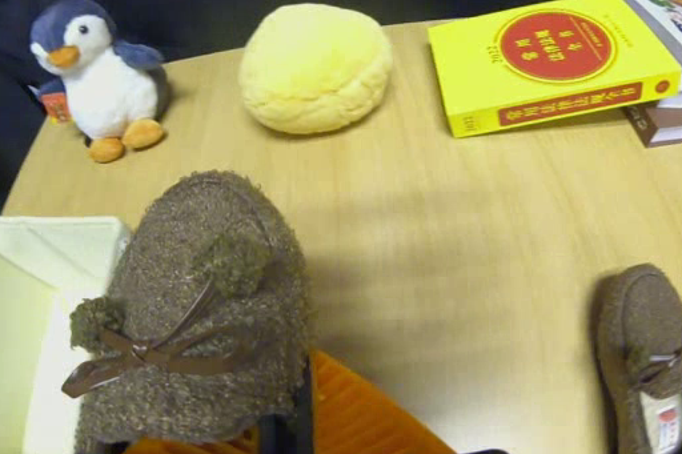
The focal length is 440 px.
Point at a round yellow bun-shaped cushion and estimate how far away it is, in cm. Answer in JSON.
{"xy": [315, 68], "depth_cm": 41.2}
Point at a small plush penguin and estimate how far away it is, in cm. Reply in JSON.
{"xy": [97, 79], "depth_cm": 47.9}
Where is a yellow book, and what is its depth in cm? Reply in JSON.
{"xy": [549, 68], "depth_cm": 38.7}
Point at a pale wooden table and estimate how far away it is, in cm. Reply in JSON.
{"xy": [489, 266], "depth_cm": 34.7}
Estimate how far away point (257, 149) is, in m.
0.496
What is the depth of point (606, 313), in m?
0.259
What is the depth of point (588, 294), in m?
0.301
